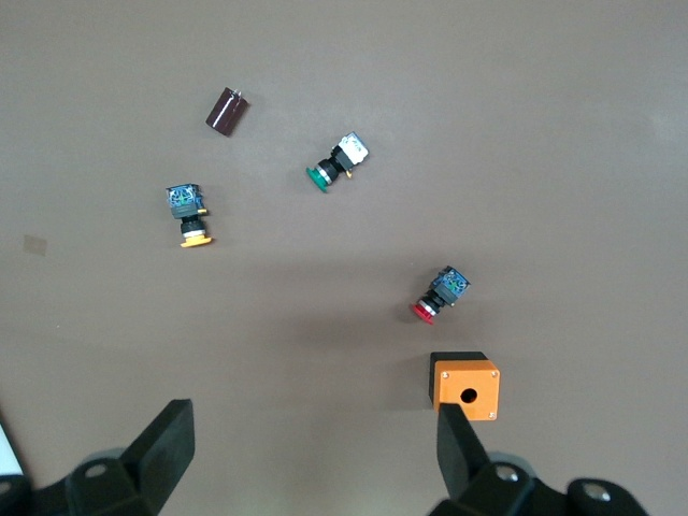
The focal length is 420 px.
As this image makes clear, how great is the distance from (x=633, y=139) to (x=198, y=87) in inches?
22.49

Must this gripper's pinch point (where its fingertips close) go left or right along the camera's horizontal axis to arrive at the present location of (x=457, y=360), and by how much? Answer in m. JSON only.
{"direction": "right", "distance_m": 0.160}

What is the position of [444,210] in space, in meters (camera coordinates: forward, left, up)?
(0.558, -0.131, 0.066)

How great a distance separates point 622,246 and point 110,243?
2.305 feet

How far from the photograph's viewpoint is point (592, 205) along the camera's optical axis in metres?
0.559

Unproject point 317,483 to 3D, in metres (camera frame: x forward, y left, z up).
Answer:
(0.629, 0.044, -0.340)

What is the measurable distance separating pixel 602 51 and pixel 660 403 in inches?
19.95

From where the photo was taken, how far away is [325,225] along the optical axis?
1.836 feet

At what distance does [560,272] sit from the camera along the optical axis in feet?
1.886

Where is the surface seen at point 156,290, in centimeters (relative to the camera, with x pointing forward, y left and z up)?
(57.4, 26.4, -4.3)

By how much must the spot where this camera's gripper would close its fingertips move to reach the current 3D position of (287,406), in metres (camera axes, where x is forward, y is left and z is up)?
(0.443, 0.076, -0.155)

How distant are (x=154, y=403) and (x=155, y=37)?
0.499m

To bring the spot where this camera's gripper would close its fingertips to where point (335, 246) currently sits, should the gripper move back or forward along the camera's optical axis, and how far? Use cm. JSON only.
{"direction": "forward", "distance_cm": 40.1}

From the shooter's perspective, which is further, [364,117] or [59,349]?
[59,349]

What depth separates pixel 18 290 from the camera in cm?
57.1

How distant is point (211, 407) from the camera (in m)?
0.606

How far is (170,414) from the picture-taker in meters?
0.136

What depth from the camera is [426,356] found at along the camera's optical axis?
0.594 metres

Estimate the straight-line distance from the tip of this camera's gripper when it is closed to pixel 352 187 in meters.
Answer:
0.418

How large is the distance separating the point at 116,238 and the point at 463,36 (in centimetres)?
52.5

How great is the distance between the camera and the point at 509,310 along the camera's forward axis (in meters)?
0.584

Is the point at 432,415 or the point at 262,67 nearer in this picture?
the point at 262,67

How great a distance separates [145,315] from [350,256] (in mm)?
299

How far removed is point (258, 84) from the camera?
1.726 ft
